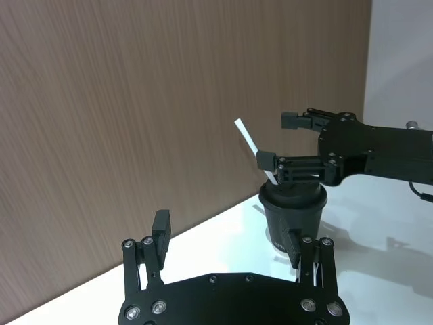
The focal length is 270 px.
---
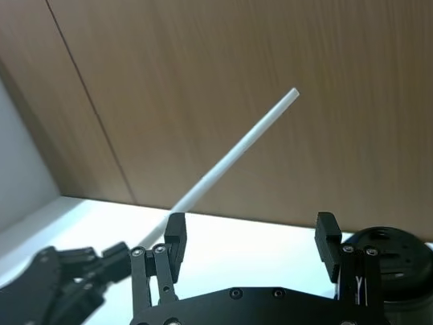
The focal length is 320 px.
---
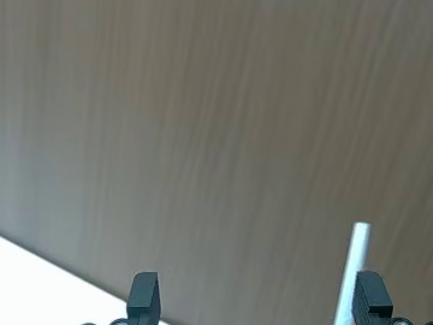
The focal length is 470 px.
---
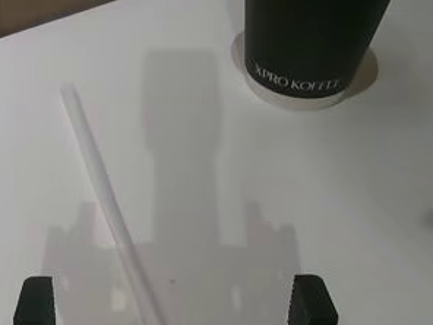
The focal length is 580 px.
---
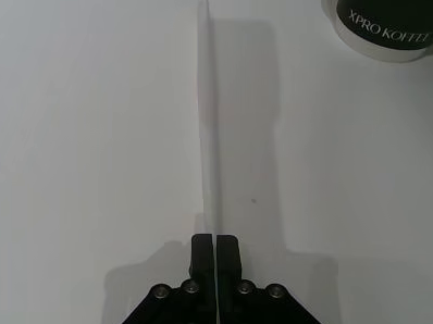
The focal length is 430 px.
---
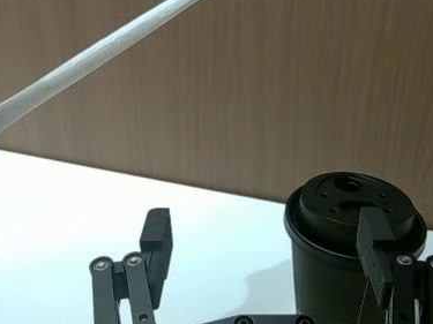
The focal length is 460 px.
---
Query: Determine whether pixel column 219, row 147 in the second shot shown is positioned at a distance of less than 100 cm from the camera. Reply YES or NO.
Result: YES
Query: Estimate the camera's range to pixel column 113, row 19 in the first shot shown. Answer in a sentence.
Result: As far as I can tell, pixel column 113, row 19 in the first shot shown is 32.2 cm from the camera.
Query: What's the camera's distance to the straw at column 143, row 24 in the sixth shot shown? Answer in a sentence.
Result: The depth of the straw at column 143, row 24 in the sixth shot shown is 19.5 cm.
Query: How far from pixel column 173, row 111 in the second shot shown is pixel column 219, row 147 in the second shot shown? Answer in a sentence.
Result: As the crow flies, pixel column 219, row 147 in the second shot shown to pixel column 173, row 111 in the second shot shown is 10.3 cm.
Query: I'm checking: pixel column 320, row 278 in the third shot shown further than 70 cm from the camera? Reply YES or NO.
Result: NO
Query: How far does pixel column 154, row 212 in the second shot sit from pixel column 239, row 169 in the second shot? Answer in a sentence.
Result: Taking depth into account, pixel column 239, row 169 in the second shot and pixel column 154, row 212 in the second shot are 27.5 cm apart.
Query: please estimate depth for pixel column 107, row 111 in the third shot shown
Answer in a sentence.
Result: The z-distance from the camera to pixel column 107, row 111 in the third shot shown is 39.5 cm.
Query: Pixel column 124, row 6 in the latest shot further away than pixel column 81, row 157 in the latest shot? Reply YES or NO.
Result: NO
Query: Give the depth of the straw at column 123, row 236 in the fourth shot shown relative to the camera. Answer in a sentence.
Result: The estimated depth of the straw at column 123, row 236 in the fourth shot shown from the camera is 27.5 cm.
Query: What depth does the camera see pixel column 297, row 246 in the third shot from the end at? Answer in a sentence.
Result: As far as I can tell, pixel column 297, row 246 in the third shot from the end is 28.0 cm from the camera.
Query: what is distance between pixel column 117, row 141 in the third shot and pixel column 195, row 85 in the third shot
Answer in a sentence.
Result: Pixel column 117, row 141 in the third shot and pixel column 195, row 85 in the third shot sit about 9.1 cm from each other.
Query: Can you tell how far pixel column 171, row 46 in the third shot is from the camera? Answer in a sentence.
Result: The distance from the camera to pixel column 171, row 46 in the third shot is 35.2 cm.
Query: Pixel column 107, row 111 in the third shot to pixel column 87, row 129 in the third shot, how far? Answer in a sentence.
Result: The 3D distance between pixel column 107, row 111 in the third shot and pixel column 87, row 129 in the third shot comes to 2.9 cm.
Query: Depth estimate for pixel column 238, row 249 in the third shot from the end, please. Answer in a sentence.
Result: The scene depth at pixel column 238, row 249 in the third shot from the end is 27.6 cm.
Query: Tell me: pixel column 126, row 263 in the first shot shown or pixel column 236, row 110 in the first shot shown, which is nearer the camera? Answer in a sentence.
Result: For pixel column 126, row 263 in the first shot shown versus pixel column 236, row 110 in the first shot shown, closer to the camera is pixel column 126, row 263 in the first shot shown.
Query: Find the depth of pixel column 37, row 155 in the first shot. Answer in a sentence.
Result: The scene depth at pixel column 37, row 155 in the first shot is 31.9 cm.
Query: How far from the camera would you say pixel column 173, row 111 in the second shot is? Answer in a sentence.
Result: The distance between the lens and pixel column 173, row 111 in the second shot is 55.6 cm.
